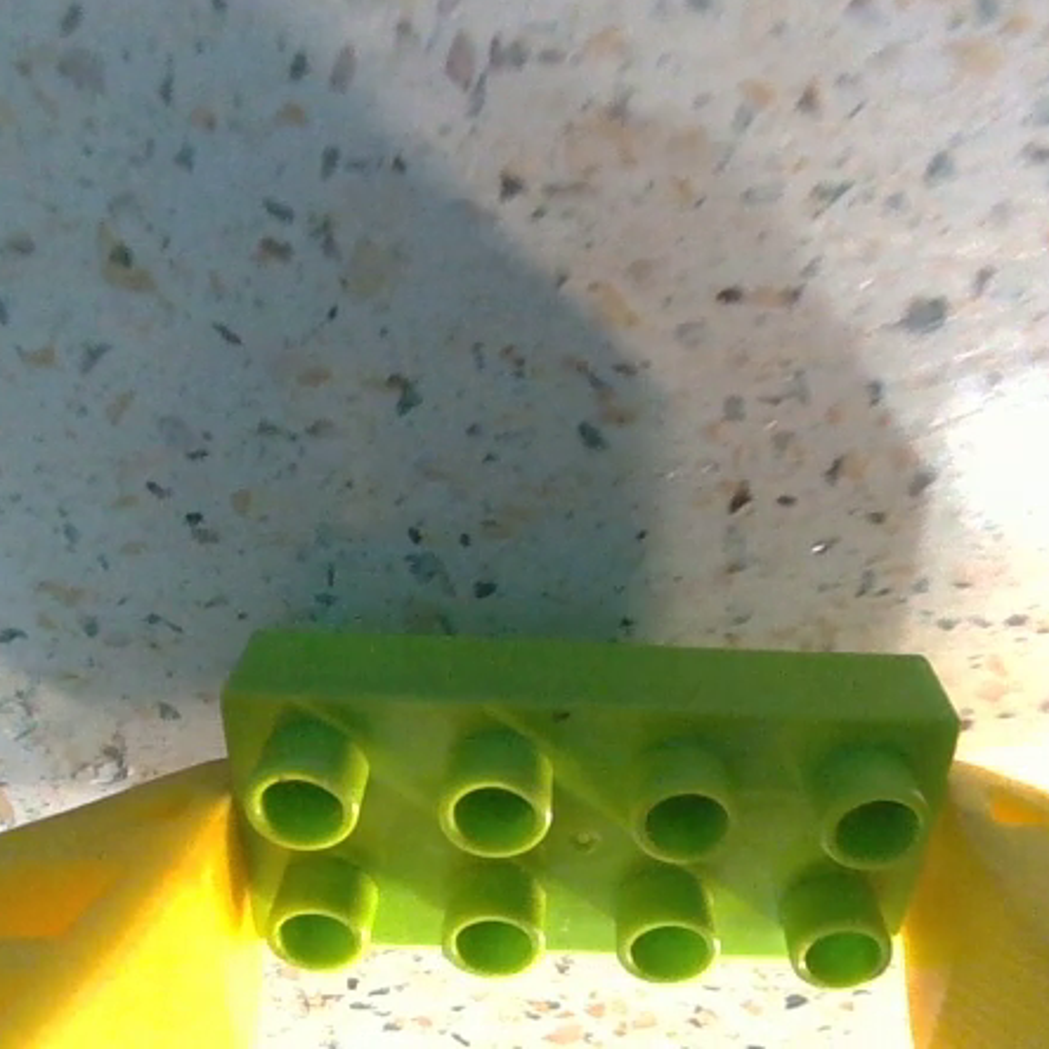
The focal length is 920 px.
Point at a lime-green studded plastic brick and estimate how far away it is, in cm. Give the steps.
Location: (499, 802)
Endpoints: (238, 796), (929, 824)
Span in the image = √((929 − 238)² + (824 − 796)²) = 692 px
Actual span ≈ 5.9 cm
Distance from the camera = focal length × actual span / span in the image = 920 × 5.9 / 692 = 7.8 cm
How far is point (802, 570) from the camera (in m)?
0.090
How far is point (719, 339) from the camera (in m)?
0.080
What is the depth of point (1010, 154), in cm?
7.4
